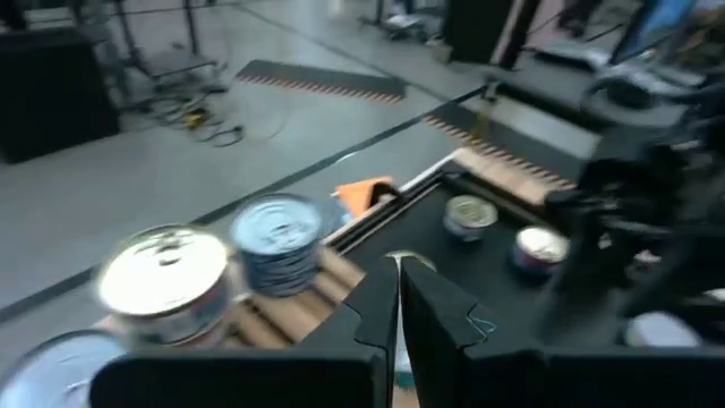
### What's the camera depth reading for the spot at pixel (442,130)? [m] Leave out the unit.
2.72

### Quick one: depth of the spot at pixel (218,178)? [m] Leave out the unit.
2.05

### For the spot at pixel (444,32) and the spot at pixel (620,102), which is farther from the camera?
spot at pixel (444,32)

### distance from camera to the spot at pixel (213,272)? [m] Leave out the unit.
0.27

### What's the distance from my viewpoint to the spot at pixel (340,18)? [m] Leave out the unit.
4.57

### How much distance separates the camera from the spot at pixel (329,35)? [m] Leave out the unit.
4.05

### Any idea how far the spot at pixel (340,18) is from the spot at pixel (620,102)? [m] Leave out the unit.
4.33

